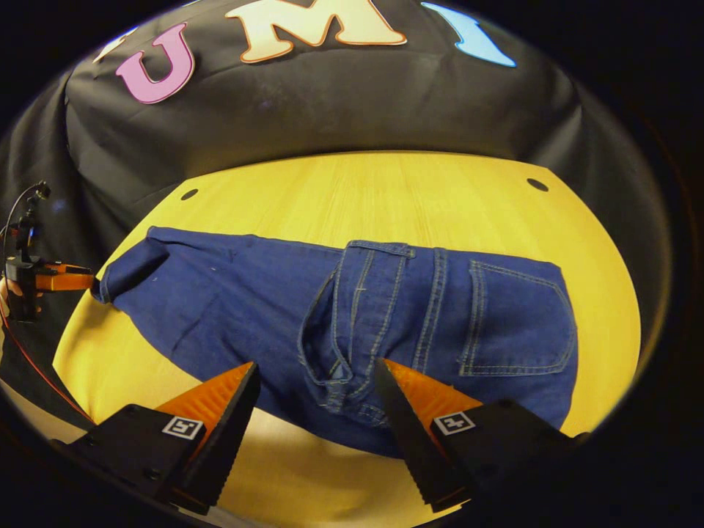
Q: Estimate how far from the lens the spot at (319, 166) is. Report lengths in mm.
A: Approximately 504 millimeters.
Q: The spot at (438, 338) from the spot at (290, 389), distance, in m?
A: Approximately 0.121 meters.
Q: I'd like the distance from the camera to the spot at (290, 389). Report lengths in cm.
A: 15.4 centimeters.
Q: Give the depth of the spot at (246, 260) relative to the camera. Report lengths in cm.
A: It's about 26.5 centimeters away.
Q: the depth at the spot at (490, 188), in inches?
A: It's about 15.4 inches away.
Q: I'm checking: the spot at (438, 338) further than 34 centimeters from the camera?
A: no
